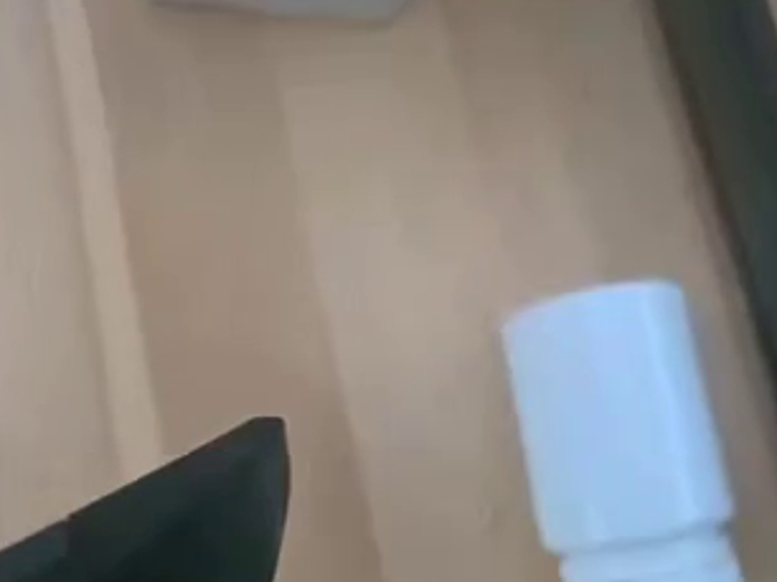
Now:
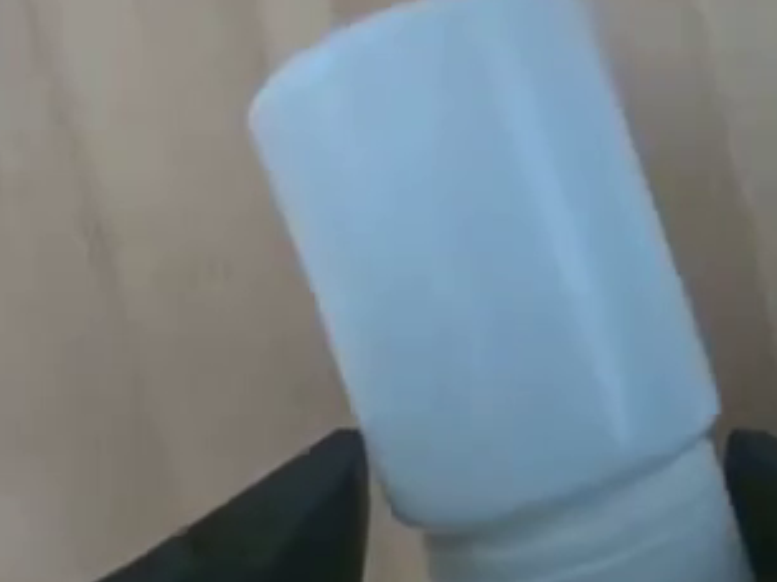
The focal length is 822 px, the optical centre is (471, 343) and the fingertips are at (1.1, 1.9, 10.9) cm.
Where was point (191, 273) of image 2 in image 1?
[42, 484]
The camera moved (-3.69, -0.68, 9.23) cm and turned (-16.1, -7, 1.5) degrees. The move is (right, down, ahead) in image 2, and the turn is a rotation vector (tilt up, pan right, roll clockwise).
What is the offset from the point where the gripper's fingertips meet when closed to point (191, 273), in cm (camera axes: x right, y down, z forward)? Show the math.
In image 1: (42, 484)
Lens distortion: too large to triangulate
Estimated depth: about 12.4 cm
Right of the camera = (x - centre x) * depth / focal length = (191 - 471) * 12.4 / 822 = -4.2 cm
Down from the camera = (y - centre y) * depth / focal length = (273 - 343) * 12.4 / 822 = -1.1 cm
Offset = (right, down, depth) - fingertips = (-4.2, -1.1, 12.4) - (1.1, 1.9, 10.9) = (-5.3, -3.0, 1.5) cm
Would closing now pinch that exact spot? no
